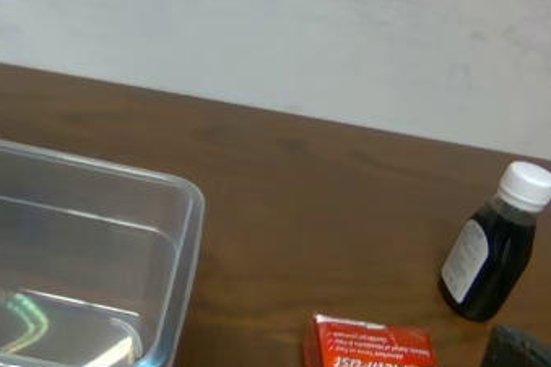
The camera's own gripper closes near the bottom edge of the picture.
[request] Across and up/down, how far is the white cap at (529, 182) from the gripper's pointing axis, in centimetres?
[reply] It's 19.1 centimetres to the right and 7.1 centimetres down.
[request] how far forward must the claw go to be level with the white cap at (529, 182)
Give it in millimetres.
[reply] Roughly 224 millimetres ahead of the tips.
